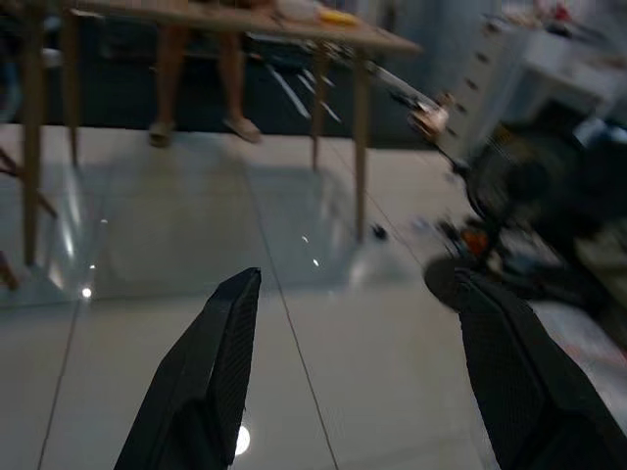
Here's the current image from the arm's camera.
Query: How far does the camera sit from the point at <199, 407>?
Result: Somewhere near 68 mm.
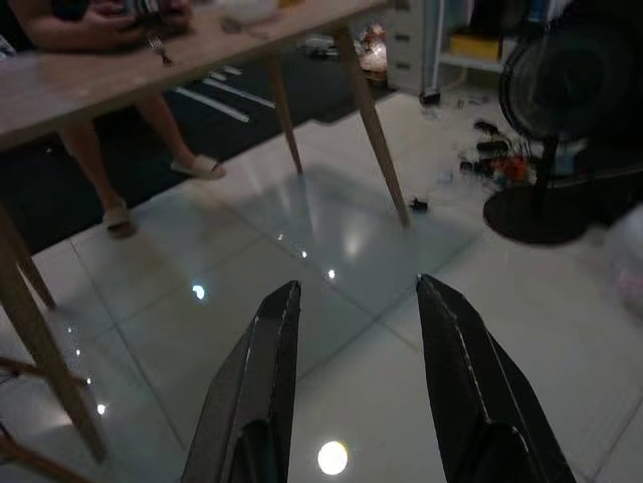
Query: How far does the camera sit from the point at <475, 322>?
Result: Somewhere near 92 mm.
